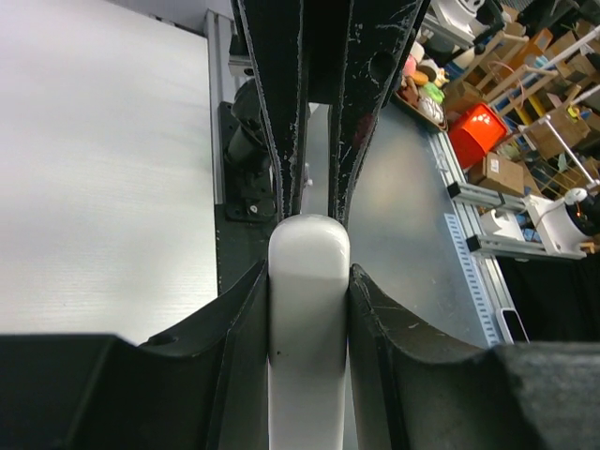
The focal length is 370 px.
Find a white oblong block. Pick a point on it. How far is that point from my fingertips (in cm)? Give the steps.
Where the fingertips would meet: at (307, 272), depth ≈ 14.9 cm
White oblong block: at (309, 246), depth ≈ 12.5 cm
Ahead = object depth - fingertip depth = 12.5 - 14.9 = -2.4 cm
Right of the fingertips ≈ 0.1 cm
Down from the fingertips ≈ -1.2 cm
Total distance = √(ahead² + right² + down²) = √((-2.4)² + 0.1² + (-1.2)²) = 2.7 cm
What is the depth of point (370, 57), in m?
0.109
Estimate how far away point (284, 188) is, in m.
0.133
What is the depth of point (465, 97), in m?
2.911
